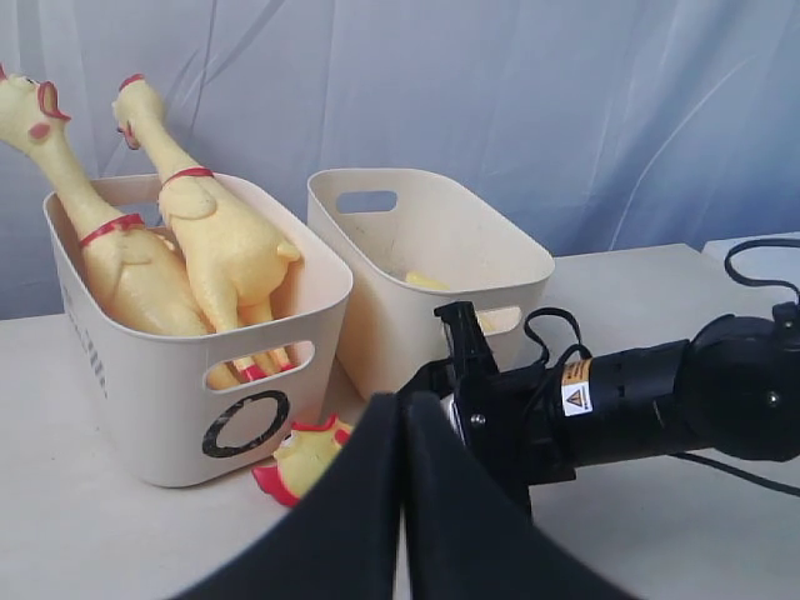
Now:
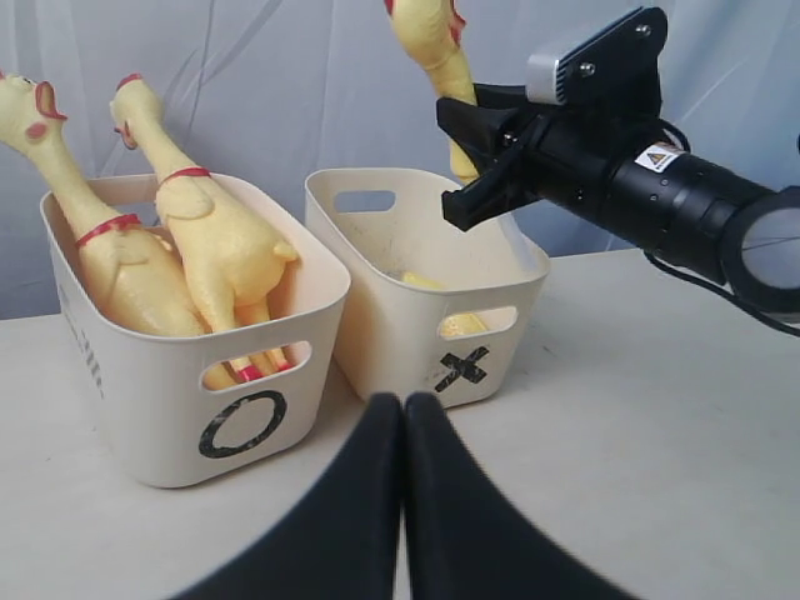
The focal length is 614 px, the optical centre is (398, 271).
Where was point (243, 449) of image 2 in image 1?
[246, 448]
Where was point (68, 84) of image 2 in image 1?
[71, 84]
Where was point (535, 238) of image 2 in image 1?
[539, 237]
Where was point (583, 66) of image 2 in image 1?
moved
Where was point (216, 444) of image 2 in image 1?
[220, 444]
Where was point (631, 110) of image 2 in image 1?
moved
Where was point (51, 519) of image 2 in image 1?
[55, 519]
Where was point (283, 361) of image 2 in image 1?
[285, 361]
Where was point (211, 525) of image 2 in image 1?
[215, 525]
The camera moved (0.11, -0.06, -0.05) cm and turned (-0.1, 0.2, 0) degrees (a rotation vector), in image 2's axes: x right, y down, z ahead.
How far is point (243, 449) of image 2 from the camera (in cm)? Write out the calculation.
Same point in image 1: (246, 448)
Lens distortion: small
With the camera's turn undone = (246, 448) rotated by (0.1, -0.2, 0) degrees = (244, 447)
Parallax in y = 447 - 449 = -2 px, too small to triangulate
Depth ≈ 45.5 cm
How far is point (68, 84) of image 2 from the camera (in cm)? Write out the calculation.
Same point in image 1: (71, 84)
Lens distortion: small
With the camera's turn undone = (71, 84) rotated by (0.1, -0.2, 0) degrees = (68, 82)
Parallax in y = 82 - 84 = -2 px, too small to triangulate
Depth ≈ 62.8 cm
